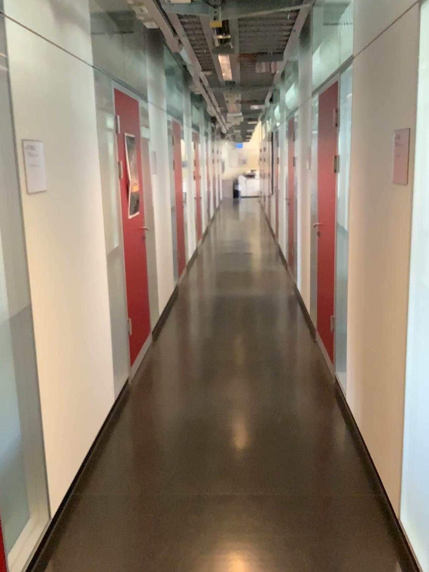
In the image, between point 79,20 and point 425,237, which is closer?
point 425,237

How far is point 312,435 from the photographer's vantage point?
3389mm

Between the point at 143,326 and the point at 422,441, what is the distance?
3.10 metres

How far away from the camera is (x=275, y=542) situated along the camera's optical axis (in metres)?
2.46

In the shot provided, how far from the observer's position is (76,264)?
9.68 feet

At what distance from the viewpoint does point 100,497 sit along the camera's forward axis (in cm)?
282

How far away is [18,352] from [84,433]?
35.8 inches

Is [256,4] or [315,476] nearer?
[256,4]

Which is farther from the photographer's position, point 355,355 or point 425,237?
point 355,355

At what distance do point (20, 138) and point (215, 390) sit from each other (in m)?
2.40

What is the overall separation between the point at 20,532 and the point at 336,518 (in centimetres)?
135

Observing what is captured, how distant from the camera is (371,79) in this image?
278cm

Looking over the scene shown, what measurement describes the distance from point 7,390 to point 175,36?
2.20 m

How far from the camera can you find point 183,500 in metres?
2.78

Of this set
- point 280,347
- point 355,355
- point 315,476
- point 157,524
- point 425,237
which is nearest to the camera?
point 425,237

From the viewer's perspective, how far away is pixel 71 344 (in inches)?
112

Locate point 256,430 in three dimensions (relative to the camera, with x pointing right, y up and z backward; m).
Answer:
(0.25, -0.86, -3.47)

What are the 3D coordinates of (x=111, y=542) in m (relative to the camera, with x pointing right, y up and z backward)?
(-0.44, -1.10, -2.49)

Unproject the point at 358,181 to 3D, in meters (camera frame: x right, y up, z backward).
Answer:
(0.79, 0.58, -3.14)

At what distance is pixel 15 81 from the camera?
2160 mm

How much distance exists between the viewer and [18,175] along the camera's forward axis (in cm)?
222

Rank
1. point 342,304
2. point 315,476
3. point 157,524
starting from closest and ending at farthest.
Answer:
1. point 157,524
2. point 315,476
3. point 342,304

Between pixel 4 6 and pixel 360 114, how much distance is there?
1.82 meters
